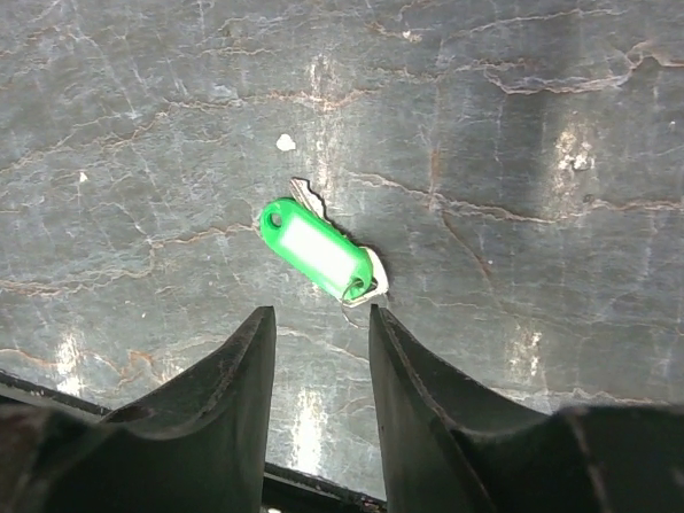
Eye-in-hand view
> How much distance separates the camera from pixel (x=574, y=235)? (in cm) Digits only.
15.9
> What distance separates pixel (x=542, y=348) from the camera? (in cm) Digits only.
17.4
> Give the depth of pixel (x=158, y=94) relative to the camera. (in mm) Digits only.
187
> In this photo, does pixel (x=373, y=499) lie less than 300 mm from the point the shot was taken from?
yes
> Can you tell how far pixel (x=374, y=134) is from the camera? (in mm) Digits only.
167
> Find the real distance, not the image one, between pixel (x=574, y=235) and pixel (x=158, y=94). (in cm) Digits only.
15.7
